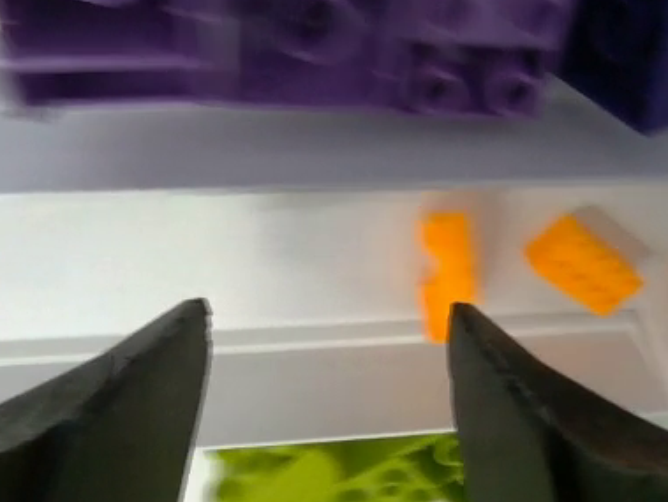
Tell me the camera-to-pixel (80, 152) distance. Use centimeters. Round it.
around 14 centimetres
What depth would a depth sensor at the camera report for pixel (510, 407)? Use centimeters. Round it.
around 9 centimetres
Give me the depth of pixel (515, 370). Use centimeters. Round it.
around 10 centimetres
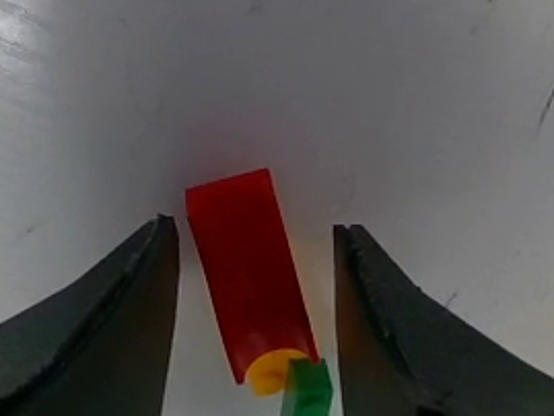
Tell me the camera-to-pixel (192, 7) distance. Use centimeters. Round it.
around 14 centimetres
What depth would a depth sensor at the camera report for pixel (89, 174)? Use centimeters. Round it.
around 15 centimetres
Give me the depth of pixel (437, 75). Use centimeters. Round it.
around 15 centimetres
